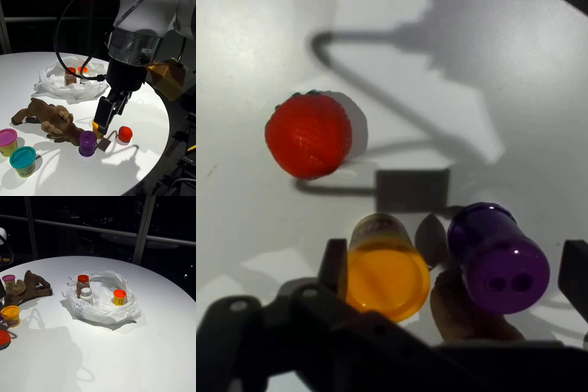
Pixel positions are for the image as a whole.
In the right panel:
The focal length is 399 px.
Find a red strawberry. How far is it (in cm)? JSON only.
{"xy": [309, 136], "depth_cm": 19.7}
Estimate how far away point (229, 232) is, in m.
0.262
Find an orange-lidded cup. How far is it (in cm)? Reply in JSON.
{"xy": [386, 280], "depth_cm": 21.1}
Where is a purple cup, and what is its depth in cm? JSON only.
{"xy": [503, 267], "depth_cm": 21.1}
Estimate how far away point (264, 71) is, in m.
0.227
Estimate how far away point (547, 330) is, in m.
0.298
